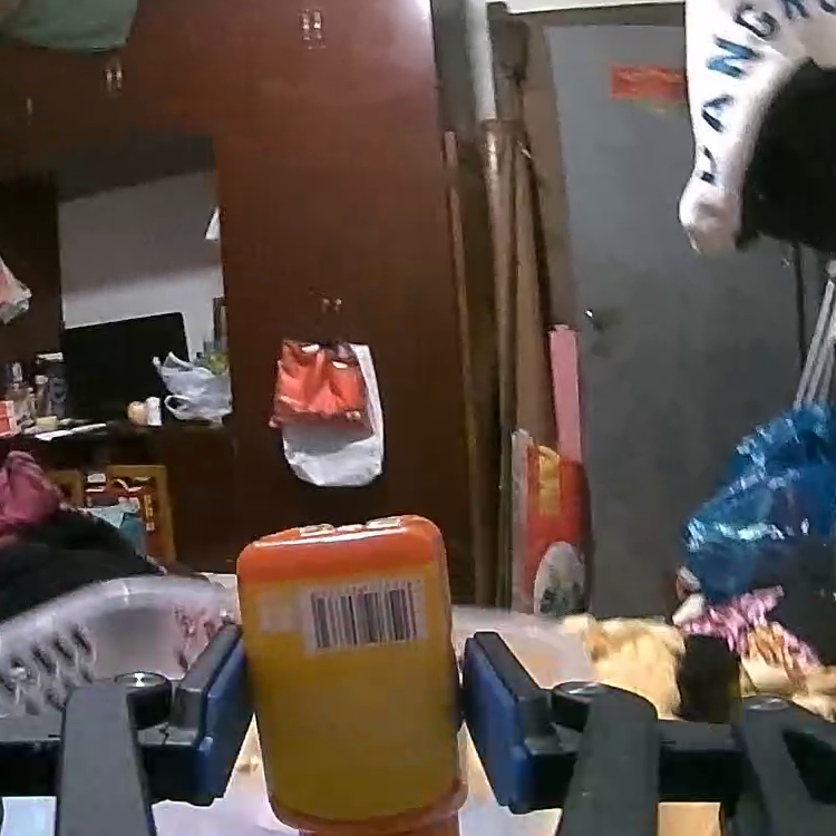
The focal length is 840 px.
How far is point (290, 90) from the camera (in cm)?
247.7
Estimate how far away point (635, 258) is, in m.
2.509
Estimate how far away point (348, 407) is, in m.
2.475
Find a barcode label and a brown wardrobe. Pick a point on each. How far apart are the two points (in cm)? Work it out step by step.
Barcode label: pixel (371, 613), depth ≈ 12.7 cm
Brown wardrobe: pixel (310, 75), depth ≈ 244.9 cm
Gap in the image plane ≈ 122.0 cm
Depth gap = 244.9 - 12.7 = 232.2 cm
Straight-line distance = sqrt(gap in the image plane^2 + depth gap^2) = sqrt(122.0^2 + 232.2^2) = 262.3 cm
